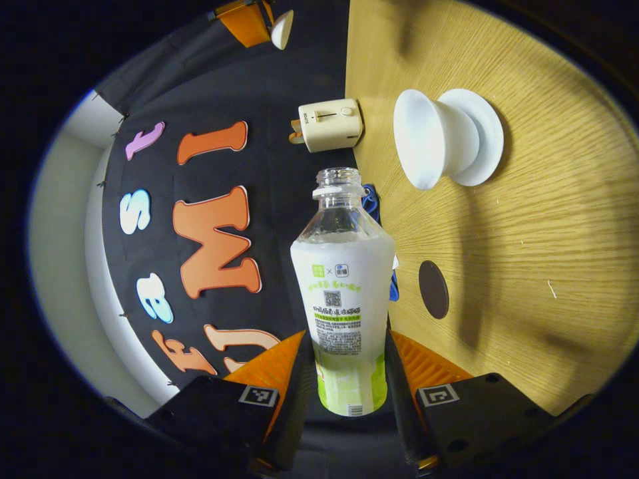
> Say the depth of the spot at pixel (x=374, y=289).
Roughly 9.7 cm.
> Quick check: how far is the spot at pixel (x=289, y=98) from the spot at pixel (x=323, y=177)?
Estimated: 59.2 cm.
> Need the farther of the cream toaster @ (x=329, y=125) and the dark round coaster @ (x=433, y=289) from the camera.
Probably the cream toaster.
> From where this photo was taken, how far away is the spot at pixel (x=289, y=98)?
It's roughly 49.6 cm from the lens.
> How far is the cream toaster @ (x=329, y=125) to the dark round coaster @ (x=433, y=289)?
roughly 44.6 cm
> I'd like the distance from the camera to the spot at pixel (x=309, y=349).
Maybe 11.3 cm.
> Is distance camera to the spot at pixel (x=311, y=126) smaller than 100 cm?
yes
